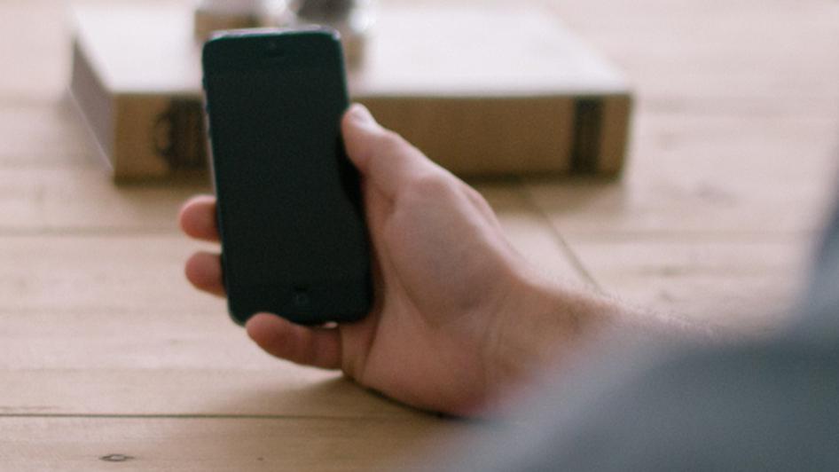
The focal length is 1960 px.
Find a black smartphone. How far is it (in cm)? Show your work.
Pixel: (285, 177)
Edge pixels: (263, 31), (309, 324)
Size in pixels = √((309 − 263)² + (324 − 31)²) = 297 px
Real size ≈ 12.2 cm
Depth = focal length × real size ÷ size in pixels = 1960 × 12.2 ÷ 297 = 80.5 cm
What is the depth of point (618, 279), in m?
0.939
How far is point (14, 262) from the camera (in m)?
0.914
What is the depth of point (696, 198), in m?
1.064
